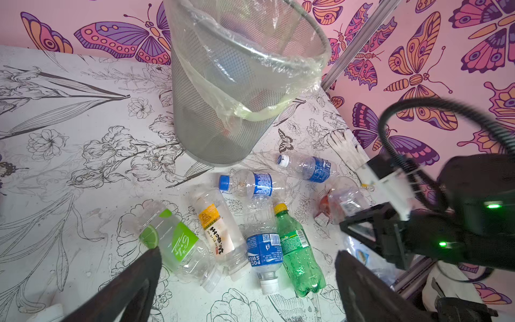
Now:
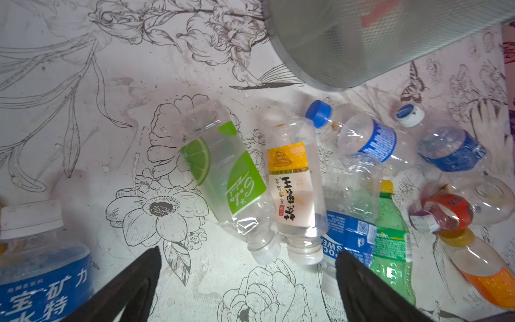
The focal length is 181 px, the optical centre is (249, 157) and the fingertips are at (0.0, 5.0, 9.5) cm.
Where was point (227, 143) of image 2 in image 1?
[167, 222]
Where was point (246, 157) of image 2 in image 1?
[181, 225]
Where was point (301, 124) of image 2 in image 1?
[214, 192]
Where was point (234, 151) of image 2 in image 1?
[172, 224]
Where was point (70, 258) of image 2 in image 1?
out of view
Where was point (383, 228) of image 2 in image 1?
[285, 233]
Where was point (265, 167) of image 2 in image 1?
[201, 227]
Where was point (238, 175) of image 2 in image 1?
[177, 237]
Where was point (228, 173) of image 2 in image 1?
[171, 238]
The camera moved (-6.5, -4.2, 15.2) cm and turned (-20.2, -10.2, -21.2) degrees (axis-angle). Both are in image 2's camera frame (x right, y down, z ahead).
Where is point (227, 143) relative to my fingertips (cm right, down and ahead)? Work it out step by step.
Same point in image 1: (167, 222)
Lens distortion: small, but non-square pixels can throw off triangulation
Estimated depth ~ 16.6 cm
Right of the camera = (x - centre x) * depth / focal length = (227 - 249) * 16.6 / 181 = -2.0 cm
Down from the camera = (y - centre y) * depth / focal length = (143 - 157) * 16.6 / 181 = -1.3 cm
Offset = (right, down, depth) - fingertips = (-2.0, -1.3, 16.6) - (0.0, 5.0, 9.5) = (-2.0, -6.3, 7.1) cm
Would the fingertips close on that exact spot? no
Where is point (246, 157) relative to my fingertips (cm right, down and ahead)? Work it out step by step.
Same point in image 1: (181, 225)
Lens distortion: small
Corrected for the turn = (181, 225) rotated by (20.2, 10.2, 21.2) degrees = (211, 137)
Parallax in x = 211 - 246 = -35 px
Pixels from centre = 211 - 249 = -38 px
Depth = (focal length * move right - pixels from centre * move ahead) / parallax = (181 * (-6.5) - (-38) * 15.2) / (-35) = (-1176.5 - (-577.6)) / (-35) = -598.9 / (-35) = 17.1 cm
Right of the camera = (x - centre x) * depth / focal length = (246 - 249) * 17.1 / 181 = -0.3 cm
Down from the camera = (y - centre y) * depth / focal length = (157 - 157) * 17.1 / 181 = 0.0 cm
Offset = (right, down, depth) - fingertips = (-0.3, 0.0, 17.1) - (0.0, 5.0, 9.5) = (-0.3, -5.0, 7.6) cm
Would the fingertips close on that exact spot? no
